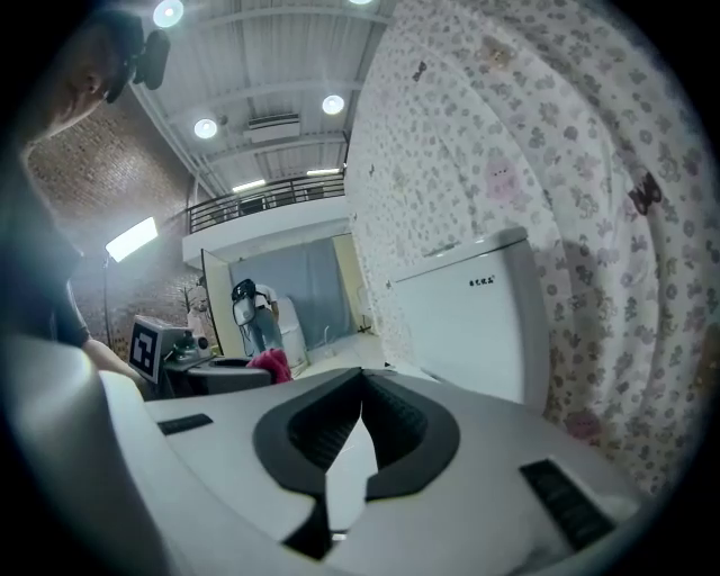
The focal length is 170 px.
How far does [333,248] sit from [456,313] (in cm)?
272.5

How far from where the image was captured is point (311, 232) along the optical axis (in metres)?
3.390

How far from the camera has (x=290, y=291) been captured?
2.621 meters

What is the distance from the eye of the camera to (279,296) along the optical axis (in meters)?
2.581

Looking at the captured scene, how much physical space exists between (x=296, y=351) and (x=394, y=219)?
73.80 inches

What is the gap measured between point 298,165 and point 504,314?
5.963 metres

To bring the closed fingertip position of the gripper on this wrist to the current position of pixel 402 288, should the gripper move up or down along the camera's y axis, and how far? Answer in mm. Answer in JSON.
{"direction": "up", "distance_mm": 47}

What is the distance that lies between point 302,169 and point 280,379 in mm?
5953

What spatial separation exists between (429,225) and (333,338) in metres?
2.373

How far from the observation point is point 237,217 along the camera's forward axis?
122.30 inches

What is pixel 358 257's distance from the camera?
166.0 centimetres

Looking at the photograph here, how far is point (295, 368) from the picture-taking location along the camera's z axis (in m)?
1.734

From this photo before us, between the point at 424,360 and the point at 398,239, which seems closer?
the point at 424,360

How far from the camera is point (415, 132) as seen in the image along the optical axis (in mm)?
476

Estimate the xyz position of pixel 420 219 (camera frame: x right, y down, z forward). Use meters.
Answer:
(0.238, -0.268, 0.639)

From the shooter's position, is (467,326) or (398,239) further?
(398,239)

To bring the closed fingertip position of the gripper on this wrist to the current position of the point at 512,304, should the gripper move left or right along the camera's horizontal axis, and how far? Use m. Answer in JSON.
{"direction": "right", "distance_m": 0.219}

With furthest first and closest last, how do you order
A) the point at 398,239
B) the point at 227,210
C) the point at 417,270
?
the point at 227,210
the point at 398,239
the point at 417,270

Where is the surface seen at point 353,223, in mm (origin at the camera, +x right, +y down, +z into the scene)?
(-67, -589, 1531)

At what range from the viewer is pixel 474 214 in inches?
15.92

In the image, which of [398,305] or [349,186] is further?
[349,186]

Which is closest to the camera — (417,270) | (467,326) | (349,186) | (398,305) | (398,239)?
(467,326)

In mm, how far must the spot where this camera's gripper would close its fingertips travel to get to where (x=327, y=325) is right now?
2637

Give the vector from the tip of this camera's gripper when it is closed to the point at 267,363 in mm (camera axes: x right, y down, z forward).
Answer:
(-114, 47, 86)

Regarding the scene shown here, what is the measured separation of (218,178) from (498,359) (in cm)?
655.7

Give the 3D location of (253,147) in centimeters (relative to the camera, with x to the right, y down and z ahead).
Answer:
(-291.4, -376.7, 339.8)

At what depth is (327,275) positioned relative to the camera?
2.754 m
